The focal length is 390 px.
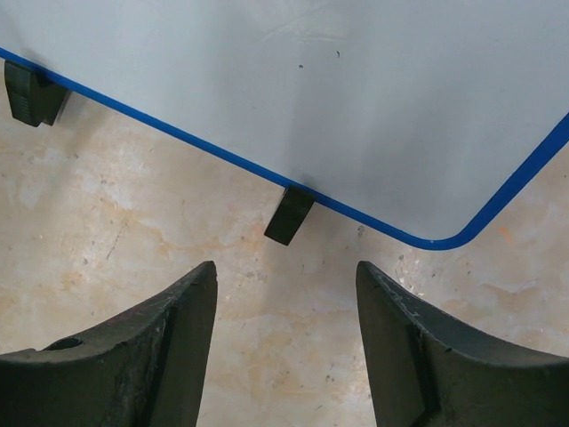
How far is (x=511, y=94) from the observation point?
11.5 centimetres

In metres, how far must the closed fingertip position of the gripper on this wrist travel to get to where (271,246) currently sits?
0.06

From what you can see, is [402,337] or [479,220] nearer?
[402,337]

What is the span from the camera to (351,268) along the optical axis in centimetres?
20.6

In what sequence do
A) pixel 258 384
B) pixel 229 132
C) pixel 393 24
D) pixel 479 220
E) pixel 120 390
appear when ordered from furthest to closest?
pixel 258 384 > pixel 229 132 > pixel 479 220 > pixel 393 24 > pixel 120 390

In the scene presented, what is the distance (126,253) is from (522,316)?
0.22 meters

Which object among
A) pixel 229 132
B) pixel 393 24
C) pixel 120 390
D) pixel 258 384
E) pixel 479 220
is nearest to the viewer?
pixel 120 390

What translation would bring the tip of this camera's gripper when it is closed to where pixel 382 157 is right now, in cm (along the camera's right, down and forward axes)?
(3.7, -4.3, 0.1)

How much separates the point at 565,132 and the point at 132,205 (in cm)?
20.3

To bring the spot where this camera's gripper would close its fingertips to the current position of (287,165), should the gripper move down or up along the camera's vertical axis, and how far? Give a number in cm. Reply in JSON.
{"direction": "up", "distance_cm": 4.3}

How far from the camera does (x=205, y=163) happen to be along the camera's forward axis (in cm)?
21.3

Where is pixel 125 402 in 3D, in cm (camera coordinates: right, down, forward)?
(-2.7, 3.2, 6.6)

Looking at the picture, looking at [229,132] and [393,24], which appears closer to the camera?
[393,24]

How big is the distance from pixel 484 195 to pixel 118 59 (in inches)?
6.23

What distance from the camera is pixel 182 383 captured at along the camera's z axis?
9.8cm

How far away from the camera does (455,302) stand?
20.0cm

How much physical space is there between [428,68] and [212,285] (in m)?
0.10

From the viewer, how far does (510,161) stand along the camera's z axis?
0.421 feet

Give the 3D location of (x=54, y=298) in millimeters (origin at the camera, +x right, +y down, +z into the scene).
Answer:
(-135, 50, 228)

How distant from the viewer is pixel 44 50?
0.590ft

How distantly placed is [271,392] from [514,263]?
0.15m

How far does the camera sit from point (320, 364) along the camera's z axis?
210 mm

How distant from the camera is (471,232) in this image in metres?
0.16

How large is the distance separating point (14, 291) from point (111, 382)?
8.52 inches

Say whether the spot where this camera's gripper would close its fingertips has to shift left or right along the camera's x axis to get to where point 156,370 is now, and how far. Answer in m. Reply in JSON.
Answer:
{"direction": "left", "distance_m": 0.028}

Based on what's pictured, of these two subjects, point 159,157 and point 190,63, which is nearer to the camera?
point 190,63

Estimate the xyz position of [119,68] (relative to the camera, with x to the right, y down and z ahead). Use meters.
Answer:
(-0.071, -0.063, 0.168)
